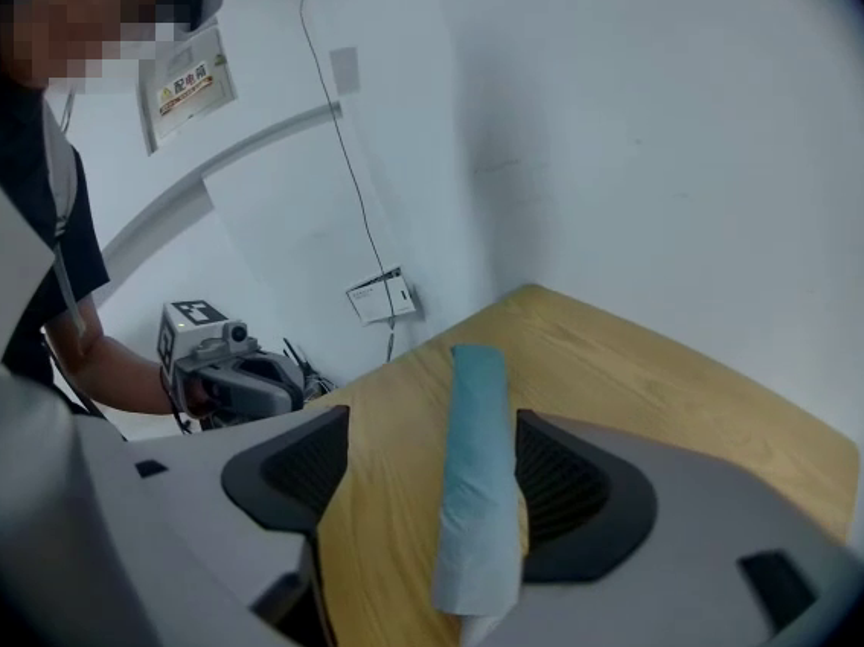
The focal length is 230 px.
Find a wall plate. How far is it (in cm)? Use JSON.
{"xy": [380, 296], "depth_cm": 108.2}
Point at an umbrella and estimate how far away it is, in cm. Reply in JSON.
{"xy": [479, 486], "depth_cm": 14.6}
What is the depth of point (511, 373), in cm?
29.6
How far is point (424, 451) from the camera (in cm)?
23.5
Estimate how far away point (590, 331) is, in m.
0.304
